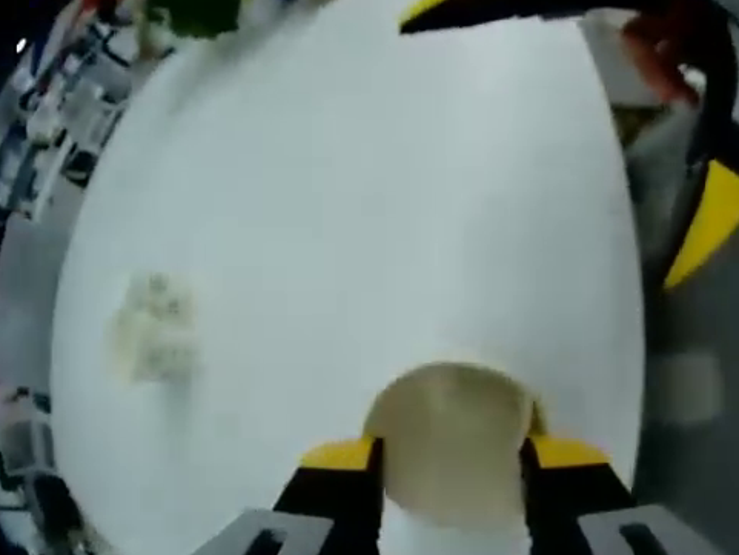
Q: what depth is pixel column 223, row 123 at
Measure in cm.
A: Around 41.3 cm.
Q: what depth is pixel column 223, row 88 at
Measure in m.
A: Around 0.462 m.
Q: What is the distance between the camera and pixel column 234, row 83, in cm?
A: Around 45.3 cm.
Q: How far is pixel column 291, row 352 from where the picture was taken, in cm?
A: Around 26.3 cm.
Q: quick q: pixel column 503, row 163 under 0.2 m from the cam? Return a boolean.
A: False
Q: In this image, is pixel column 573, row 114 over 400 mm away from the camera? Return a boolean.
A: False
